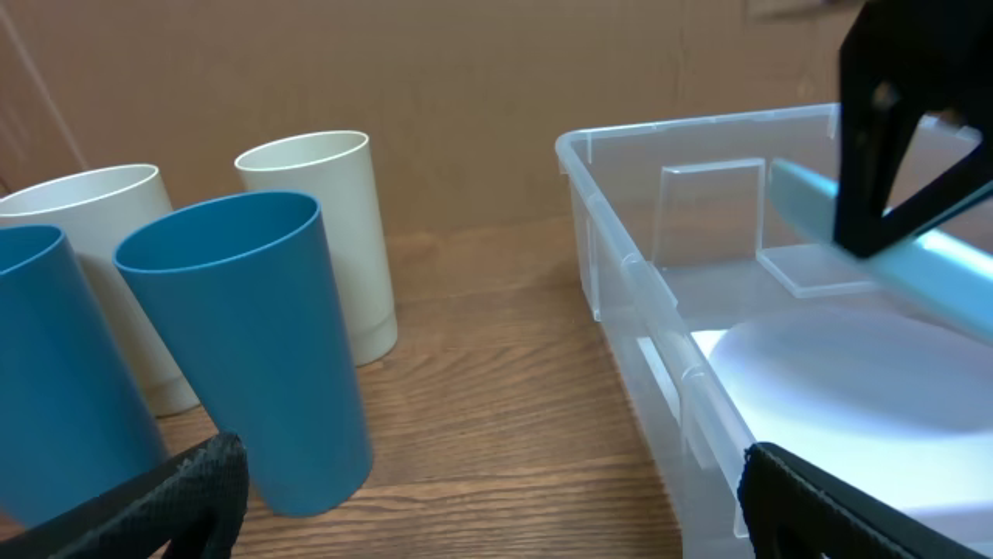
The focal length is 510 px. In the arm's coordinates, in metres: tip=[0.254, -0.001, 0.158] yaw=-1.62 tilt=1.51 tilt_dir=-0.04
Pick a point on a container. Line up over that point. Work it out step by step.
Container: at (770, 348)
Spot straight below the gripper: below the picture
Offset right in the picture: about 0.172 m
Offset up in the picture: about 0.206 m
Picture right, in the arm's axes = (cos(yaw), sin(yaw)) = (cos(-1.62), sin(-1.62)) = (-0.049, -0.999)
Picture up, in the arm's axes = (-sin(yaw), cos(yaw)) = (0.999, -0.049)
Move = offset right * picture right + offset up * picture up = 0.172 * (-0.049, -0.999) + 0.206 * (0.999, -0.049) = (0.197, -0.182) m
New position = tip + move = (0.254, -0.001) + (0.197, -0.182) = (0.451, -0.183) m
Distance to move = sqrt(0.197^2 + (-0.182)^2) = 0.268 m
Lined up before the move (within 0.02 m)? 0.268 >= 0.02, so no
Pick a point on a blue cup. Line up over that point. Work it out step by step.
Blue cup: at (222, 264)
Spot straight below the gripper: below the picture
Offset right in the picture: about -0.110 m
Offset up in the picture: about 0.110 m
Picture right, in the arm's axes = (cos(yaw), sin(yaw)) = (cos(-1.62), sin(-1.62)) = (-0.049, -0.999)
Picture up, in the arm's axes = (-sin(yaw), cos(yaw)) = (0.999, -0.049)
Move = offset right * picture right + offset up * picture up = -0.110 * (-0.049, -0.999) + 0.110 * (0.999, -0.049) = (0.115, 0.104) m
New position = tip + move = (0.254, -0.001) + (0.115, 0.104) = (0.369, 0.103) m
Distance to move = sqrt(0.115^2 + 0.104^2) = 0.155 m
Lined up before the move (within 0.02 m)? 0.155 >= 0.02, so no
